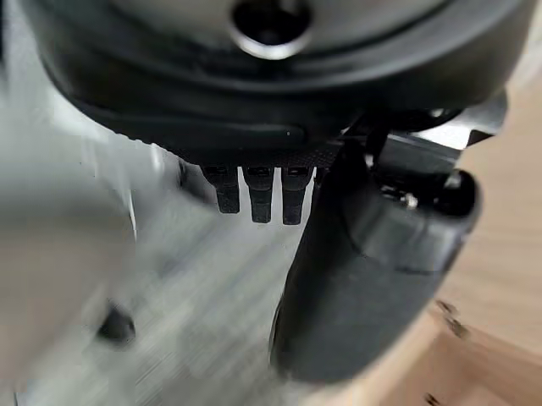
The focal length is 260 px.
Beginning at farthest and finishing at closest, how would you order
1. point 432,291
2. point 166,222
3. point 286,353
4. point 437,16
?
point 166,222 > point 286,353 > point 432,291 > point 437,16

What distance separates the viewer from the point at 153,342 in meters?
0.574

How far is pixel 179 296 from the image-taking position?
0.578 meters

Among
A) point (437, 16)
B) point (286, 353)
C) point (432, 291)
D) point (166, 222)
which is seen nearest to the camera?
point (437, 16)

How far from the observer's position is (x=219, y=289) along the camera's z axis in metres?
0.599

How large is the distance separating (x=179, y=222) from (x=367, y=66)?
0.575 m

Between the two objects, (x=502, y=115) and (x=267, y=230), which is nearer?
(x=502, y=115)

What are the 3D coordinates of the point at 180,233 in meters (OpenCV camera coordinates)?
(-0.226, 0.045, 0.566)

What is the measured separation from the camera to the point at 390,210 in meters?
0.051

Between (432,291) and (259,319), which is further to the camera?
(259,319)

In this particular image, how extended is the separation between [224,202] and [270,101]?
0.125 meters

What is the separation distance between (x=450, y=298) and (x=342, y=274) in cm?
60.0

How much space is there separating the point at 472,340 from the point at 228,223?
575 millimetres

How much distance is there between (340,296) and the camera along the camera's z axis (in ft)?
0.208

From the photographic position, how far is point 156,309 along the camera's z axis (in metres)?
0.569

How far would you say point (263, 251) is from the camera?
61.8 cm

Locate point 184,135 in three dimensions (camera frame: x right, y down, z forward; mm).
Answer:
(-23, -18, 60)

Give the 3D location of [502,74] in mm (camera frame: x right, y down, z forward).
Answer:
(38, -24, 45)

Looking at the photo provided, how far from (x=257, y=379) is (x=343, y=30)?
754 mm

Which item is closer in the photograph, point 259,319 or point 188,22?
point 188,22

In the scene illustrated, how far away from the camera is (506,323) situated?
431mm

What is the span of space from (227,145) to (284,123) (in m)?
0.018

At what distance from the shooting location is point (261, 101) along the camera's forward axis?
1.95 inches
